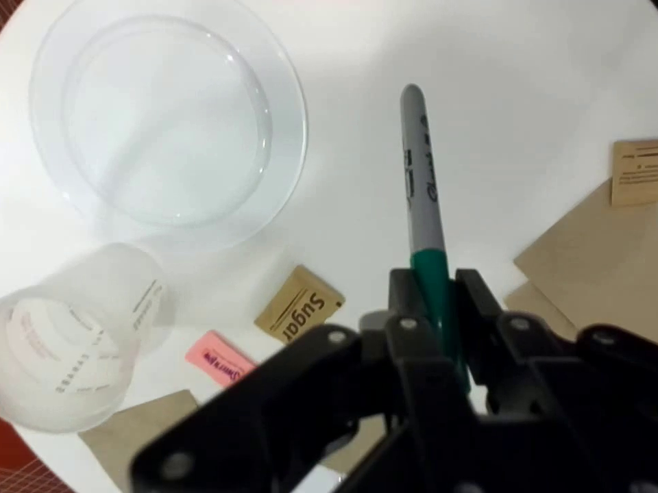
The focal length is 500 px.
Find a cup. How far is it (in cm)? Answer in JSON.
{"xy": [55, 339], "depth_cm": 35.6}
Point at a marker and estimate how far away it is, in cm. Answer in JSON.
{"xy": [421, 190], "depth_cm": 18.8}
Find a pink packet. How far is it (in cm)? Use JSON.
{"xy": [211, 355], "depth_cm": 41.7}
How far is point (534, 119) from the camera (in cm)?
35.5
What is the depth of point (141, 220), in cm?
37.5
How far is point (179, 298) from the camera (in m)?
0.400
